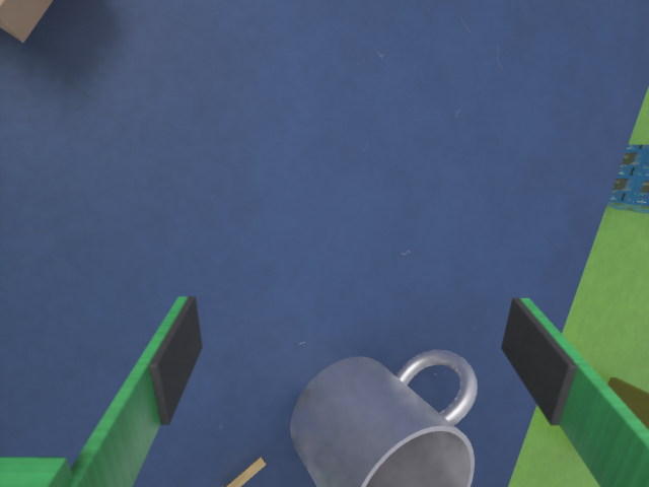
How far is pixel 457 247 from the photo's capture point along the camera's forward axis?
297mm

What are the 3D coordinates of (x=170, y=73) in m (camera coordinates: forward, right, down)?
(0.190, -0.073, -0.081)

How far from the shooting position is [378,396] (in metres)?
0.233

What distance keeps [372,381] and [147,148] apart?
0.599 ft

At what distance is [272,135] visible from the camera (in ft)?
0.714

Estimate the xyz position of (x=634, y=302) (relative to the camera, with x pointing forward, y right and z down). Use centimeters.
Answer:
(226.0, 175.0, 33.5)

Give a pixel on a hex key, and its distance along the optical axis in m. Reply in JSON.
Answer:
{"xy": [247, 473], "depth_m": 0.253}

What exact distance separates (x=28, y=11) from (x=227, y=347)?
17.8 centimetres

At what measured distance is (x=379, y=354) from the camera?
287mm

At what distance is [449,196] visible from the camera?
0.283 metres

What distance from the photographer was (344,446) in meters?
0.215

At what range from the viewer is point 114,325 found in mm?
203

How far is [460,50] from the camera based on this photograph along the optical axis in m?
0.260

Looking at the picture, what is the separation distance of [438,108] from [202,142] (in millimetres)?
154

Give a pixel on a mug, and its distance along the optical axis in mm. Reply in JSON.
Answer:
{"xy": [378, 421], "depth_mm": 215}

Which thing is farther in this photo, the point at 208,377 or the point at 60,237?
the point at 208,377

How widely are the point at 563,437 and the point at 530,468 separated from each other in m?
0.269

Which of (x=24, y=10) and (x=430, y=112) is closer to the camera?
(x=24, y=10)

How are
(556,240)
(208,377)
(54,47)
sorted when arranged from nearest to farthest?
1. (54,47)
2. (208,377)
3. (556,240)
